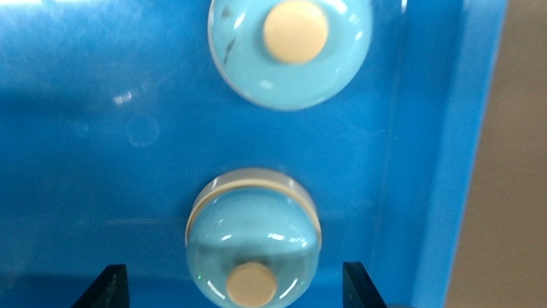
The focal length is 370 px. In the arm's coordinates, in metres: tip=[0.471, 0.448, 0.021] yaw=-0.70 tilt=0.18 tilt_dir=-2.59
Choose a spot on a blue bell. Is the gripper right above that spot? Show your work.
Blue bell: pixel (253, 244)
Going straight down, the gripper lands at: (235, 269)
Gap right in the picture ≈ 0.009 m
Gap up in the picture ≈ 0.023 m
Picture right, in the arm's axes = (cos(yaw), sin(yaw)) = (cos(-0.70), sin(-0.70)) = (0.765, -0.644)
Picture up, in the arm's axes = (-sin(yaw), cos(yaw)) = (0.644, 0.765)
Move = gap right × picture right + gap up × picture up = 0.009 × (0.765, -0.644) + 0.023 × (0.644, 0.765) = (0.022, 0.012) m
Target = tip + move = (0.471, 0.448) + (0.022, 0.012) = (0.493, 0.460) m
Length of the move = √(0.022² + 0.012²) = 0.025 m
Lined up (within 0.02 m)? 0.025 ≥ 0.02, so no
